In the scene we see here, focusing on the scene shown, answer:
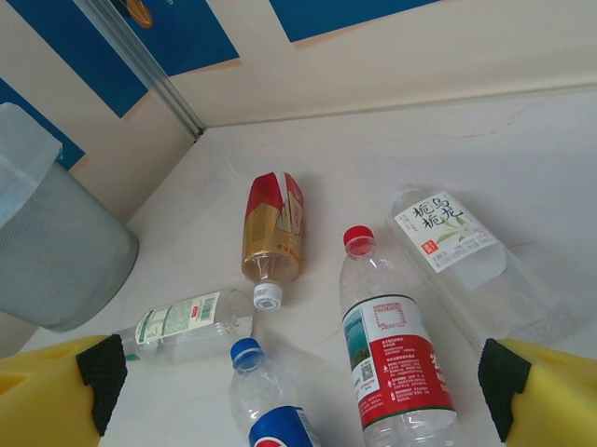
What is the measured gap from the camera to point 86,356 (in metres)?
0.080

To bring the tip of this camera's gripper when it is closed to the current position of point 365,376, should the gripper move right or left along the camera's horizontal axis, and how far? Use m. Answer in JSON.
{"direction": "right", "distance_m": 0.049}

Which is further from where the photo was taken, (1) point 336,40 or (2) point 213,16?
(2) point 213,16

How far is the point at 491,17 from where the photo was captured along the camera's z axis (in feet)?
1.394

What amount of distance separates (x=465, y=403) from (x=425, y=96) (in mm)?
433

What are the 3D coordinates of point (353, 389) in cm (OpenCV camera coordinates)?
(5.0, 14.6, 32.1)

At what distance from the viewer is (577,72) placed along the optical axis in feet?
1.401

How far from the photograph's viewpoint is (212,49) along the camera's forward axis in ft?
2.269

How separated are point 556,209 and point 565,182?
0.109 ft

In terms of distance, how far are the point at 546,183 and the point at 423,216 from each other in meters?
0.134

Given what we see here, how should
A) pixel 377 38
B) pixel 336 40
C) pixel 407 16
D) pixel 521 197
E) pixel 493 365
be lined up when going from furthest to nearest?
pixel 336 40 → pixel 377 38 → pixel 407 16 → pixel 521 197 → pixel 493 365

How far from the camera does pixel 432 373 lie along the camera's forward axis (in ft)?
0.837

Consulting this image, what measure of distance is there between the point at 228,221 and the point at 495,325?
16.37 inches

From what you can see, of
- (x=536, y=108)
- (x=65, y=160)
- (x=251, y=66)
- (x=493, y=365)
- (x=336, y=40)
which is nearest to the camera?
(x=493, y=365)

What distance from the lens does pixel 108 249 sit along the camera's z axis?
1.892ft

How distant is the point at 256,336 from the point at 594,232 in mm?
337

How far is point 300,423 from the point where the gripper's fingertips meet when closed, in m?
0.217

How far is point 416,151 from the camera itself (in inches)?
18.81

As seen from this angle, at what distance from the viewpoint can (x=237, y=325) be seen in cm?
38.2

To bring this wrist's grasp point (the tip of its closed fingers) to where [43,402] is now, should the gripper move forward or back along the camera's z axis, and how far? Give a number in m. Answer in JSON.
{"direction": "back", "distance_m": 0.027}

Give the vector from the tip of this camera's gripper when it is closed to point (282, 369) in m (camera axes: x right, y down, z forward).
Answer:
(-0.016, 0.111, 0.269)

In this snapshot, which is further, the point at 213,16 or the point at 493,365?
the point at 213,16

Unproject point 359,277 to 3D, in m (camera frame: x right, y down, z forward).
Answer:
(0.056, 0.049, 0.329)

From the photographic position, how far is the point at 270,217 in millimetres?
429

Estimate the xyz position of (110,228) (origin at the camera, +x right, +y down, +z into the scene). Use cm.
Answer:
(-30.2, 0.8, 59.1)

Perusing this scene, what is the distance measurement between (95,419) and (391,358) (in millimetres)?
219

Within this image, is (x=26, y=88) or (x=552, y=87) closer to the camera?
(x=552, y=87)
